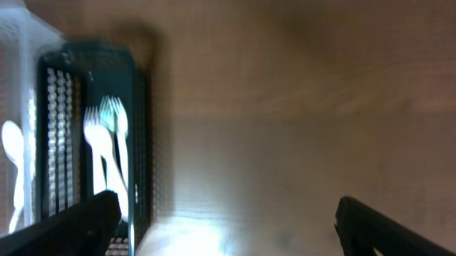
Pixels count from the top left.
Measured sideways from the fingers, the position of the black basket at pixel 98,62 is 7 inches to the left.
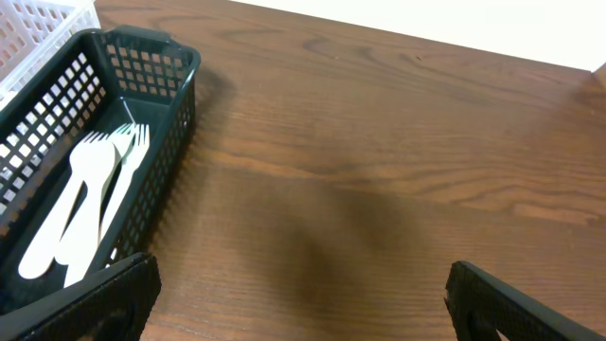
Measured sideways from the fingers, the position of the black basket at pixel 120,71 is 8 inches to the left.
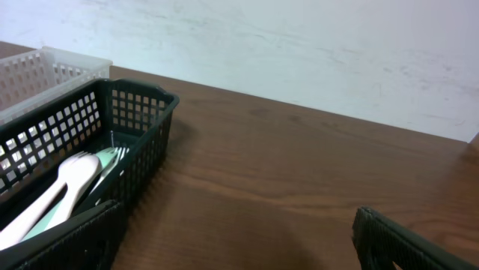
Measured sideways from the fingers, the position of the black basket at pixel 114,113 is 7 inches to the left.
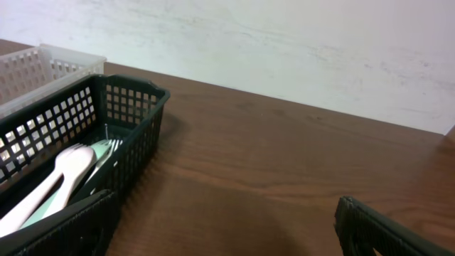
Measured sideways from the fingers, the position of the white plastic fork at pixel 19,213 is 8 inches to the left.
